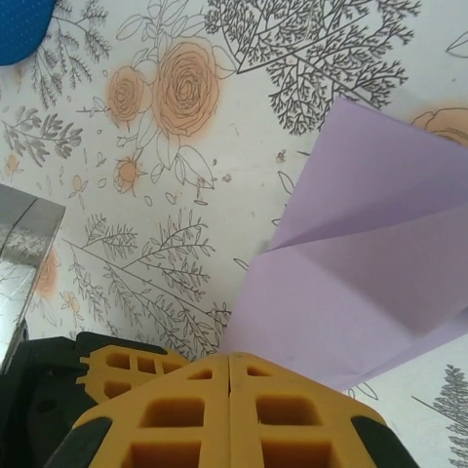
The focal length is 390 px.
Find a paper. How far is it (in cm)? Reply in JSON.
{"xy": [406, 246], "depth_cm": 11.0}
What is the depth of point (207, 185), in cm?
16.3
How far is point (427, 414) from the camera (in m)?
0.12
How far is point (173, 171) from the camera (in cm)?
17.4
